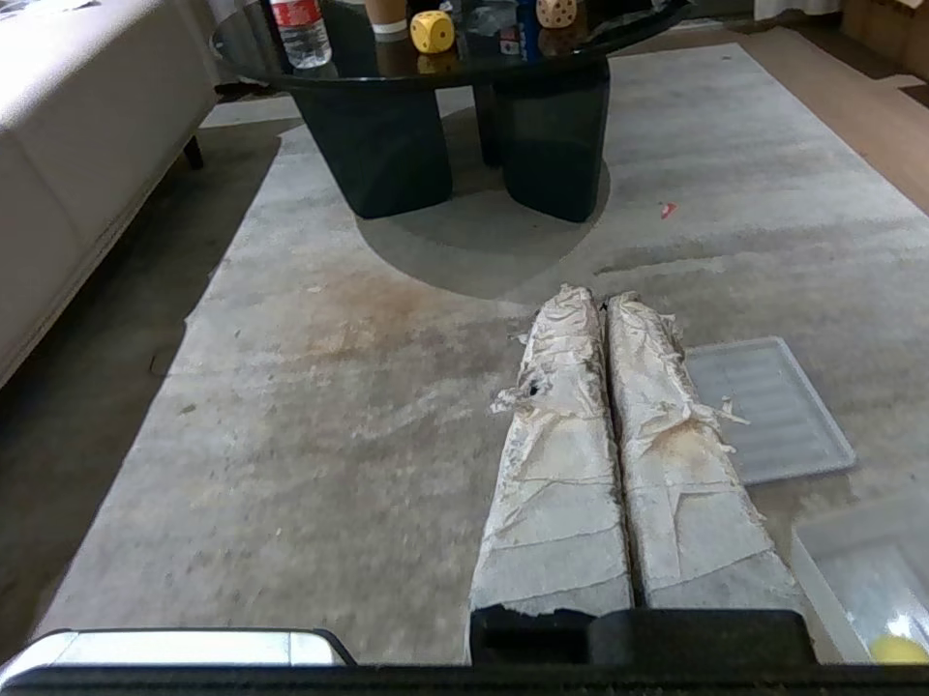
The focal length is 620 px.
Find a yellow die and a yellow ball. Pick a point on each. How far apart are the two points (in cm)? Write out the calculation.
Yellow die: at (430, 42), depth ≈ 96.0 cm
Yellow ball: at (894, 651), depth ≈ 62.9 cm
Gap across the image ≈ 95.1 cm
Depth gap = 96.0 - 62.9 = 33.1 cm
Straight-line distance = √(gap across the image² + depth gap²) = √(95.1² + 33.1²) = 100.7 cm
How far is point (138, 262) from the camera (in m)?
1.420
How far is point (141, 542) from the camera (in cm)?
86.7
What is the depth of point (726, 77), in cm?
196.9
